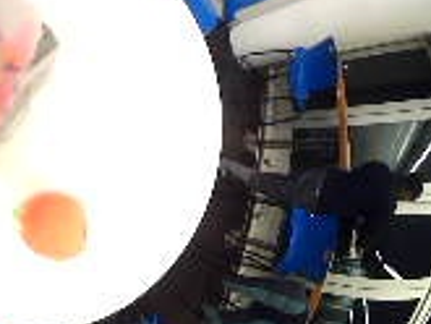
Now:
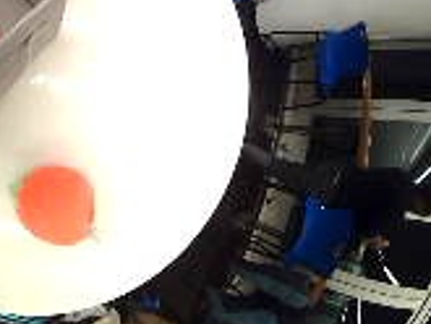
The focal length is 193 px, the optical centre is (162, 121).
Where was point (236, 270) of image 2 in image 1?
[231, 286]
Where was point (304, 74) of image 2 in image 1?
[279, 91]
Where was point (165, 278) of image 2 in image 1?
[161, 300]
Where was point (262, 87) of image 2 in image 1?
[239, 107]
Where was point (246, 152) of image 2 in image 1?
[228, 171]
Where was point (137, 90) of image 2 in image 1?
[118, 124]
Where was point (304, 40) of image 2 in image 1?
[278, 58]
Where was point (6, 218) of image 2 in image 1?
[7, 241]
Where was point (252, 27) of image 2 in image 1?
[226, 51]
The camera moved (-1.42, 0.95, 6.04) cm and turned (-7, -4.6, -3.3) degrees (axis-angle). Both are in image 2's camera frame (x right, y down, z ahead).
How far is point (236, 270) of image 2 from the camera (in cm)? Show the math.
Match in image 1: (231, 286)
Lens distortion: too large to triangulate
Depth by eye ≈ 113.8 cm
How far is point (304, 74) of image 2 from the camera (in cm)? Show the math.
Match in image 1: (279, 91)
Lens distortion: too large to triangulate
Depth by eye ≈ 229.0 cm
